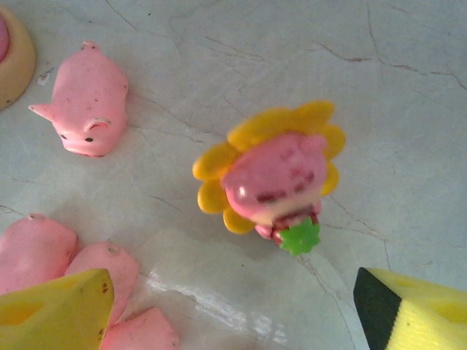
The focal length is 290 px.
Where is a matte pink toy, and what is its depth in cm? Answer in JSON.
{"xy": [38, 246], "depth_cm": 12.8}
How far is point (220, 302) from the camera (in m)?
0.142
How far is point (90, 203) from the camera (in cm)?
14.6
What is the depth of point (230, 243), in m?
0.142
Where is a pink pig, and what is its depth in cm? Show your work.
Pixel: (85, 112)
Opposite edges: (58, 134), (122, 71)
Span in the image = sqrt((122 - 58)^2 + (134 - 71)^2) = 90 px
Real span ≈ 4.0 cm
Depth = focal length * real span / span in the image = 290 * 4.0 / 90 = 12.9 cm
